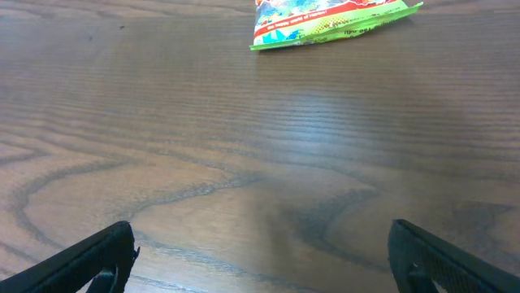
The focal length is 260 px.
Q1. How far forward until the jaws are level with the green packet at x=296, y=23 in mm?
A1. 185mm

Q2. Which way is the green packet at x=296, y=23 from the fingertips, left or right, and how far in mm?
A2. right by 34mm

